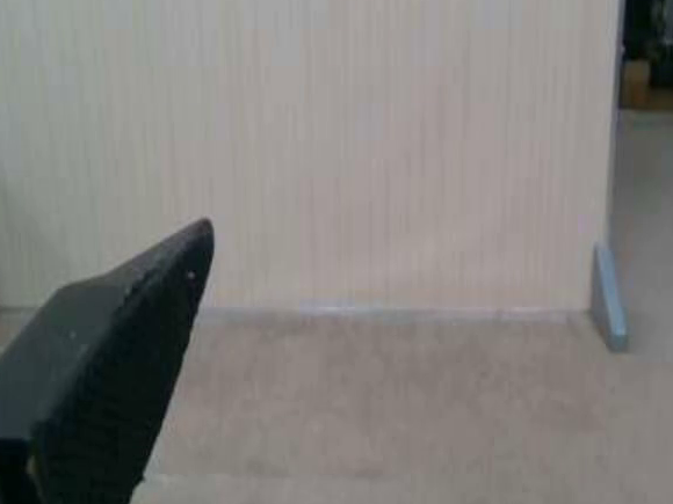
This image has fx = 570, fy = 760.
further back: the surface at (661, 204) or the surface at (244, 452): surface at (661, 204)
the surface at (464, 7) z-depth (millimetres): 957
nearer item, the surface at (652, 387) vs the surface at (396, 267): surface at (652, 387)
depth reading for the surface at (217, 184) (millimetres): 1096
